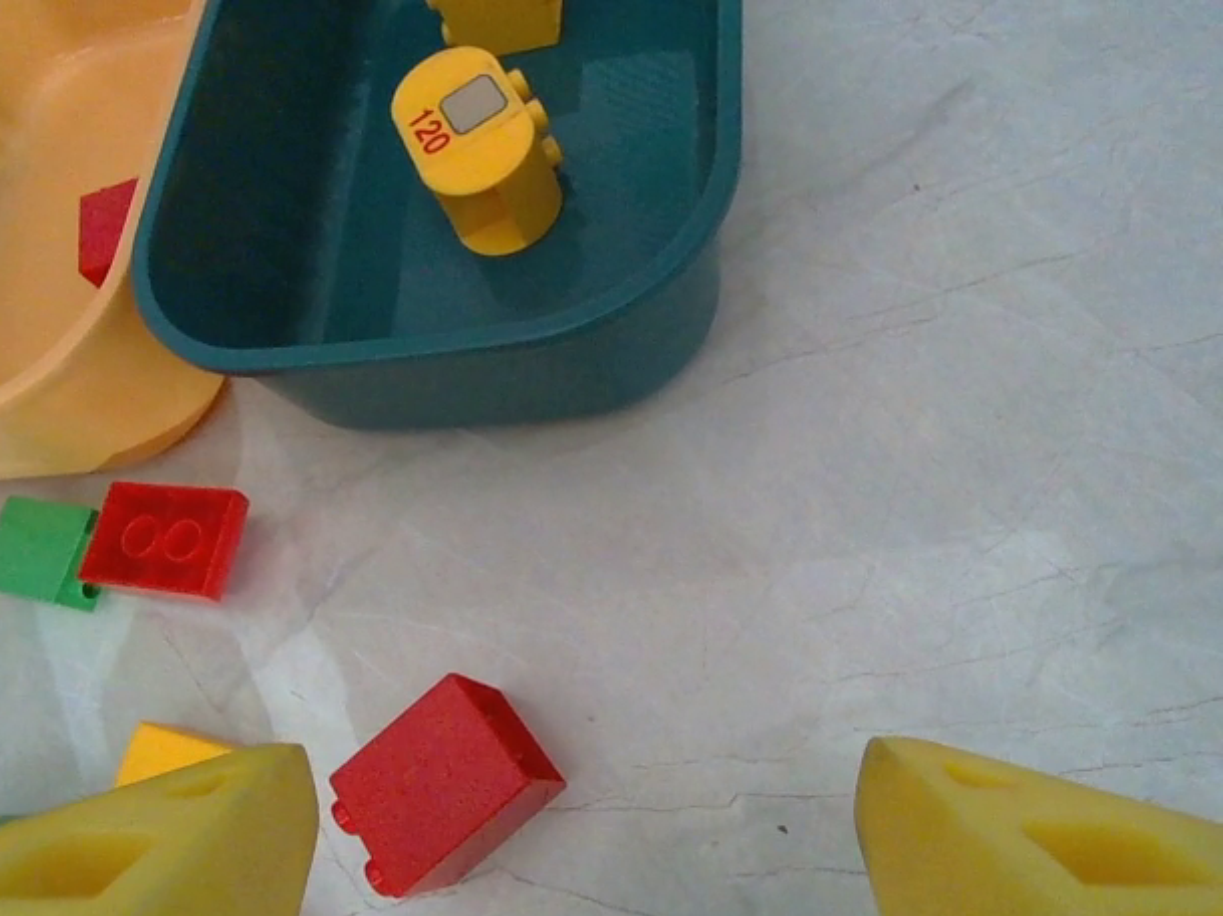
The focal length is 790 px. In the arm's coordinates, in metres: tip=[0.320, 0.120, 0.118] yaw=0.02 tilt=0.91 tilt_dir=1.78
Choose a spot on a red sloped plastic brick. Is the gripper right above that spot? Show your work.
Red sloped plastic brick: at (456, 772)
Where the gripper would land: (693, 811)
Gap right in the picture ≈ -0.048 m
Gap up in the picture ≈ 0.008 m
Picture right, in the arm's axes = (cos(yaw), sin(yaw)) = (cos(0.02), sin(0.02)) = (1.000, 0.020)
Picture up, in the arm's axes = (-sin(yaw), cos(yaw)) = (-0.020, 1.000)
Move = gap right × picture right + gap up × picture up = -0.048 × (1.000, 0.020) + 0.008 × (-0.020, 1.000) = (-0.048, 0.007) m
Goal = tip + move = (0.320, 0.120) + (-0.048, 0.007) = (0.272, 0.127) m
Length of the move = √((-0.048)² + 0.007²) = 0.049 m
Lined up (within 0.02 m)? 0.049 ≥ 0.02, so no
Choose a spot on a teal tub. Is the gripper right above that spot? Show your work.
Teal tub: at (302, 266)
Where the gripper would land: (693, 811)
Gap right in the picture ≈ -0.120 m
Gap up in the picture ≈ 0.175 m
Picture right, in the arm's axes = (cos(yaw), sin(yaw)) = (cos(0.02), sin(0.02)) = (1.000, 0.020)
Picture up, in the arm's axes = (-sin(yaw), cos(yaw)) = (-0.020, 1.000)
Move = gap right × picture right + gap up × picture up = -0.120 × (1.000, 0.020) + 0.175 × (-0.020, 1.000) = (-0.123, 0.173) m
Goal = tip + move = (0.320, 0.120) + (-0.123, 0.173) = (0.197, 0.293) m
Length of the move = √((-0.123)² + 0.173²) = 0.212 m
Lined up (within 0.02 m)? 0.212 ≥ 0.02, so no
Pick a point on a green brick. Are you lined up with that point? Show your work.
Green brick: at (33, 553)
Where the gripper would land: (693, 811)
Gap right in the picture ≈ -0.203 m
Gap up in the picture ≈ 0.079 m
Picture right, in the arm's axes = (cos(yaw), sin(yaw)) = (cos(0.02), sin(0.02)) = (1.000, 0.020)
Picture up, in the arm's axes = (-sin(yaw), cos(yaw)) = (-0.020, 1.000)
Move = gap right × picture right + gap up × picture up = -0.203 × (1.000, 0.020) + 0.079 × (-0.020, 1.000) = (-0.205, 0.075) m
Goal = tip + move = (0.320, 0.120) + (-0.205, 0.075) = (0.115, 0.195) m
Length of the move = √((-0.205)² + 0.075²) = 0.218 m
Lined up (within 0.02 m)? 0.218 ≥ 0.02, so no
